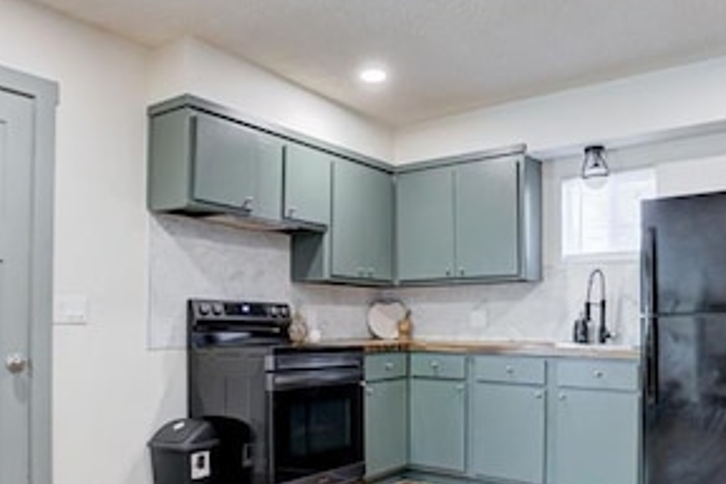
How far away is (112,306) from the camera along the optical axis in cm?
328

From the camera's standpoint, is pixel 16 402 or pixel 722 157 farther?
pixel 722 157

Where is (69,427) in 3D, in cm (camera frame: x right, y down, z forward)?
(-139, 88, 304)

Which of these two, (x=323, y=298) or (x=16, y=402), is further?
(x=323, y=298)

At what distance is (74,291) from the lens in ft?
10.3

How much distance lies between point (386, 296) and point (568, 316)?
1.39 m

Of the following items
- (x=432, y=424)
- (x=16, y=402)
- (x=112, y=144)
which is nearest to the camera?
(x=16, y=402)

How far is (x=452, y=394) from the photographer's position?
13.8ft

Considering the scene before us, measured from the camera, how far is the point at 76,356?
122 inches

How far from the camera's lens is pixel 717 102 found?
3734 mm

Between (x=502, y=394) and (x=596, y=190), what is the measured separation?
57.6 inches

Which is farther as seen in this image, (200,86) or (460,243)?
(460,243)

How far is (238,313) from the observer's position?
3857 mm

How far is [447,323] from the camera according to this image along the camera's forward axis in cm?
487

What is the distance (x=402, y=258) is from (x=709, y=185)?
194 cm

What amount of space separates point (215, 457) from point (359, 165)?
214 centimetres

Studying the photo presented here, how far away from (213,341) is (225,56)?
5.08 feet

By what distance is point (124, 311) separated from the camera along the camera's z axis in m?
3.34

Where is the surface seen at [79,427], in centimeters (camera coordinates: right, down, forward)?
(-135, 89, 308)

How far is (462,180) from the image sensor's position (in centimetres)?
457

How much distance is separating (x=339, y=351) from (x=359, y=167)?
4.46 ft

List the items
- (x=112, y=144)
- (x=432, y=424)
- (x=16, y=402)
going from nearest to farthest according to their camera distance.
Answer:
(x=16, y=402)
(x=112, y=144)
(x=432, y=424)

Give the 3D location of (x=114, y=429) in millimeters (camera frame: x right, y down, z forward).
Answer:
(-1237, 943, 3214)
